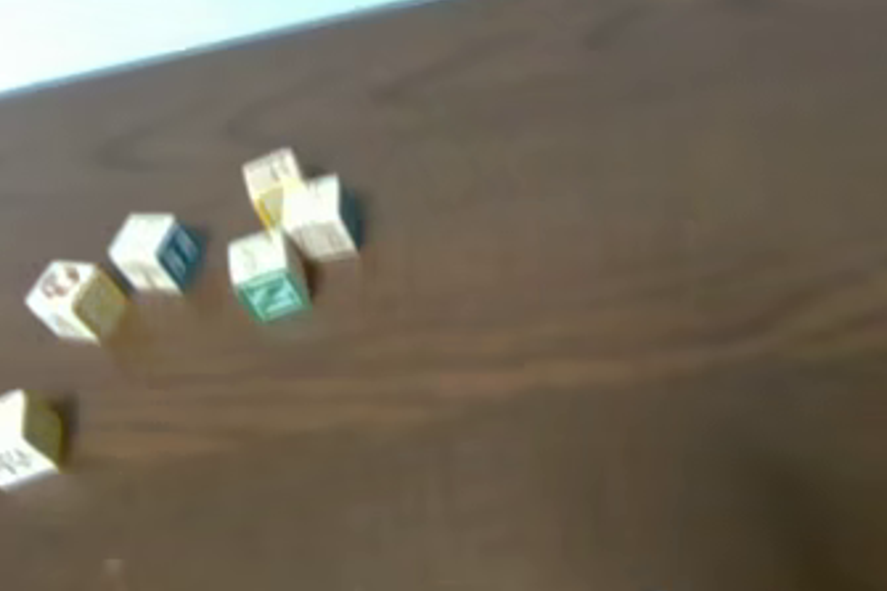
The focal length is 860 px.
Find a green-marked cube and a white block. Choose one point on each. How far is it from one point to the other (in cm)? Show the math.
Green-marked cube: at (268, 276), depth ≈ 42.3 cm
White block: at (9, 425), depth ≈ 39.7 cm
Difference across the image ≈ 13.4 cm
Depth difference = 42.3 - 39.7 = 2.6 cm
Straight-line distance = √(difference across the image² + depth difference²) = √(13.4² + 2.6²) = 13.6 cm
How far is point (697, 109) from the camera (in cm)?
47.3
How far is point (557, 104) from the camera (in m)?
0.500
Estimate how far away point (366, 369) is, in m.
0.412
